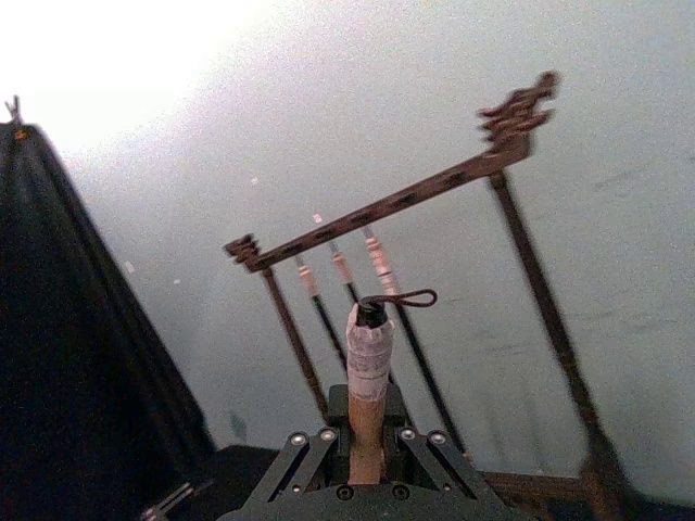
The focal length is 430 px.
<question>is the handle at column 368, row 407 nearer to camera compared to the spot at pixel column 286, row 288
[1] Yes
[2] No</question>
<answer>[1]</answer>
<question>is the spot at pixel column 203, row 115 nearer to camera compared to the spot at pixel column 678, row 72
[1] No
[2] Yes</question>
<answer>[1]</answer>
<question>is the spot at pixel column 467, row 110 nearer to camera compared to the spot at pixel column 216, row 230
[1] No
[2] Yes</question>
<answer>[2]</answer>
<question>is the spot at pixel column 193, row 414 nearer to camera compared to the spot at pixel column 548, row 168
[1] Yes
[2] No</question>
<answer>[2]</answer>
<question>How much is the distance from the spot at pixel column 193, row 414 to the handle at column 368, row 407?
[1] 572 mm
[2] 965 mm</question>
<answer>[2]</answer>
